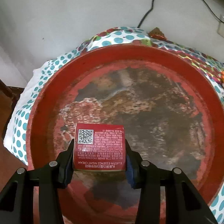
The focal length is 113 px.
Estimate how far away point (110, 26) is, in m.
0.319
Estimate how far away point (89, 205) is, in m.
0.109
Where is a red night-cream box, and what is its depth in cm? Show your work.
Location: (99, 147)
Opposite edges: (73, 146), (125, 148)
Span in the image = √((125 − 73)² + (148 − 146)²) = 52 px
Actual span ≈ 4.4 cm
Depth = focal length × actual span / span in the image = 113 × 4.4 / 52 = 9.6 cm
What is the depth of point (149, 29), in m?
0.277
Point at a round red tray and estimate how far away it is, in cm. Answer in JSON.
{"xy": [41, 106], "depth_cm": 15.6}
